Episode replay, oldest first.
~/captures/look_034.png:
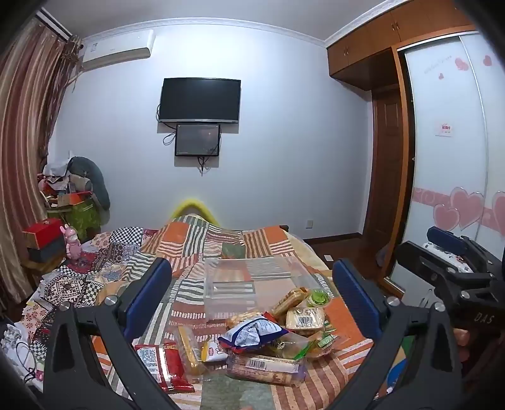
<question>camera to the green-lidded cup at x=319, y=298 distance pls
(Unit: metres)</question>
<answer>0.35</answer>
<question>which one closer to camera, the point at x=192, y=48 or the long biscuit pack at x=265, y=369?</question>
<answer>long biscuit pack at x=265, y=369</answer>
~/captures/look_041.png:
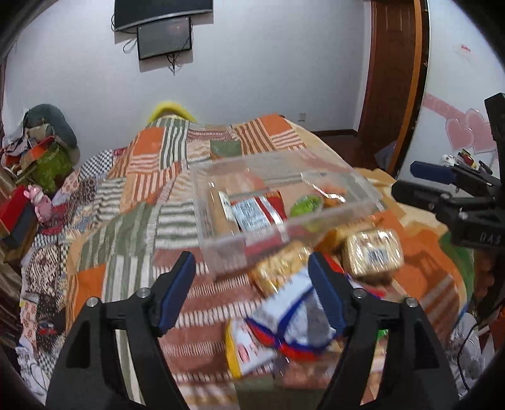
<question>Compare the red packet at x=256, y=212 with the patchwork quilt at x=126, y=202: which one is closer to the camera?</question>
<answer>red packet</answer>
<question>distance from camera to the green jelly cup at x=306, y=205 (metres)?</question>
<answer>0.26</answer>
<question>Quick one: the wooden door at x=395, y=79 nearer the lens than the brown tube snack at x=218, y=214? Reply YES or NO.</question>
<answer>NO</answer>
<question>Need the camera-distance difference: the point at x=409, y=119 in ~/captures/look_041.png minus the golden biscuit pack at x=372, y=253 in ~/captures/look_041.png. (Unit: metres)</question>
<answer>0.68</answer>
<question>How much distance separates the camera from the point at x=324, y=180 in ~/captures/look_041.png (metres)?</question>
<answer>0.29</answer>
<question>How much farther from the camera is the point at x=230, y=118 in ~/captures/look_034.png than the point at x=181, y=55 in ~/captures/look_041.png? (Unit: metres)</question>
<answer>0.55</answer>
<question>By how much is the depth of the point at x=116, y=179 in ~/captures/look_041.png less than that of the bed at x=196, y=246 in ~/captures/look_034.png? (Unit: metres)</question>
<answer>0.31</answer>
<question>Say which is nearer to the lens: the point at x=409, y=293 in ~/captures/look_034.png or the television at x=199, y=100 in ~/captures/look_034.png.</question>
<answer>point at x=409, y=293 in ~/captures/look_034.png</answer>
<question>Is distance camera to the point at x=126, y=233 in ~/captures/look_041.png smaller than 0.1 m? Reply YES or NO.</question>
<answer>NO</answer>
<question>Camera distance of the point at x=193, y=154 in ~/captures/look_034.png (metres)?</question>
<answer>1.60</answer>
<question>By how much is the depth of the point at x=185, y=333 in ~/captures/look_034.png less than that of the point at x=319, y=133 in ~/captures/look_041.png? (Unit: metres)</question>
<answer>1.73</answer>
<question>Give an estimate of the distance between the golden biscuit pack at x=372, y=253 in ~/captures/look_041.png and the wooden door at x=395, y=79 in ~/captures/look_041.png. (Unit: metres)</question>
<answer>2.15</answer>
